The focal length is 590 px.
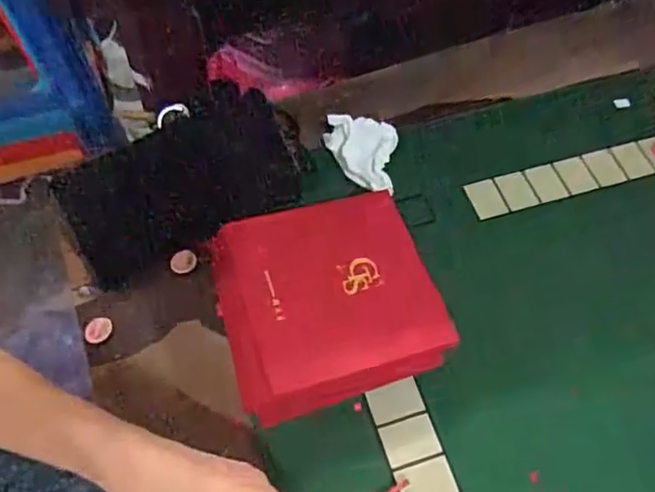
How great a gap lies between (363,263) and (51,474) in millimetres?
313

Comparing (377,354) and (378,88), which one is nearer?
(377,354)

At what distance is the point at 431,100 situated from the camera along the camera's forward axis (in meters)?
0.592

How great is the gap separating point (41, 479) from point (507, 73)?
22.39 inches

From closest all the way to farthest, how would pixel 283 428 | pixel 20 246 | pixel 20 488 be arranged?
pixel 283 428, pixel 20 488, pixel 20 246

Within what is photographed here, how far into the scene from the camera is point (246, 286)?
17.24 inches

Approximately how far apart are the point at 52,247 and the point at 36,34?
39.0cm

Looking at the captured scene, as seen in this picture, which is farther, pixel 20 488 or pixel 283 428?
pixel 20 488

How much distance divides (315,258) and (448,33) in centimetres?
28.7

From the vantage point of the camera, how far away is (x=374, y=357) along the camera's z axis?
42.0 cm

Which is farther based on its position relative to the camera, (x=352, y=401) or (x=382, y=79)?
(x=382, y=79)

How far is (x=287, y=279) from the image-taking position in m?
0.440

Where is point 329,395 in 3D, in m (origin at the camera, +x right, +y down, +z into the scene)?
(0.002, 0.108, 0.422)

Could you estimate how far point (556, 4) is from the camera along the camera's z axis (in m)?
0.581

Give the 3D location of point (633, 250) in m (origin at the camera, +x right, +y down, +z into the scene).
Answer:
(0.265, 0.004, 0.507)

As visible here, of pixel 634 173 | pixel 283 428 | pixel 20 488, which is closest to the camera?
pixel 283 428

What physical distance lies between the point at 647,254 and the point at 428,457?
10.42 inches

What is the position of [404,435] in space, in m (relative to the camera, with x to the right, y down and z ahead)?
(0.055, 0.136, 0.422)

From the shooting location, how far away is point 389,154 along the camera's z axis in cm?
53.2

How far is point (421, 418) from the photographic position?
427 millimetres

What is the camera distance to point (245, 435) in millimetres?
432

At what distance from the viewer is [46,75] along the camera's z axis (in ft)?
2.898

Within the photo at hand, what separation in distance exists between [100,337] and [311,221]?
18.5cm
